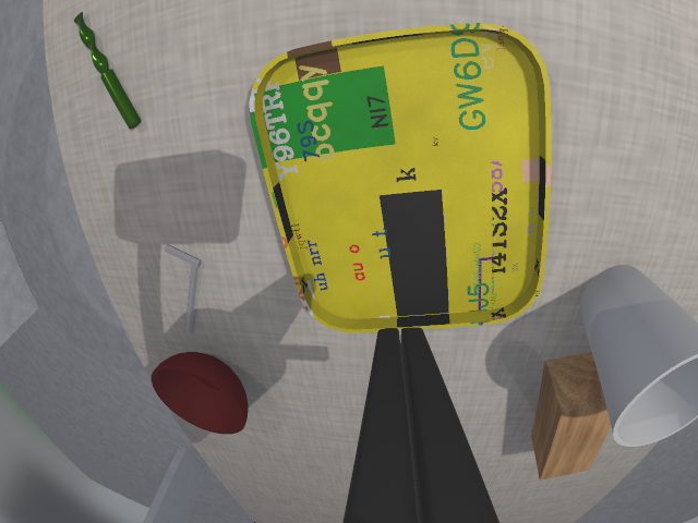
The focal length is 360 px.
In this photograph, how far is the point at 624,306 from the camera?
16.1cm

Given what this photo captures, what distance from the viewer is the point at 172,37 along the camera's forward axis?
0.167 m

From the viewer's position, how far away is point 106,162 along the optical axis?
0.713ft

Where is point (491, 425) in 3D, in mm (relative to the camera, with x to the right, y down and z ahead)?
(132, 155, 294)

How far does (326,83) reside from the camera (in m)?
0.170

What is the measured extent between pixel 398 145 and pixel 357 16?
0.073 metres

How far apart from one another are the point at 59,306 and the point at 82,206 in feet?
6.014

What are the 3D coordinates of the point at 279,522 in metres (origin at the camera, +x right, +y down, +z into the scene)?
(-0.141, 0.498, 0.550)

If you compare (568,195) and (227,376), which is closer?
(568,195)

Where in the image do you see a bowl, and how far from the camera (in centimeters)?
(201, 393), 31.9 centimeters

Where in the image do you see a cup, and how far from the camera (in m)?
(645, 352), 0.129 m

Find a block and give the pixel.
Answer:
(569, 416)

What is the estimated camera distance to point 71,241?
3.959ft

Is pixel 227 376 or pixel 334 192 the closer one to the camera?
pixel 334 192

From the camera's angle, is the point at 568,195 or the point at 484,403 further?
the point at 484,403

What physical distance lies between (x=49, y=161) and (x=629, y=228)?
64.92 inches

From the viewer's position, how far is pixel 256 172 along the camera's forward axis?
0.205 meters

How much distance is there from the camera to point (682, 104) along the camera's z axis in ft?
0.431

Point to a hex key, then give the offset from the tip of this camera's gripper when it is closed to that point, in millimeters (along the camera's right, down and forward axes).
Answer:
[192,281], offset (-135, -11, 133)

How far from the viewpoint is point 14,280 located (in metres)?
1.356

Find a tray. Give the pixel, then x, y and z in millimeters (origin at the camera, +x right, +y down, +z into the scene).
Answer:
[410, 174], at (33, -47, 188)

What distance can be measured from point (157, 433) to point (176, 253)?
2.348 m
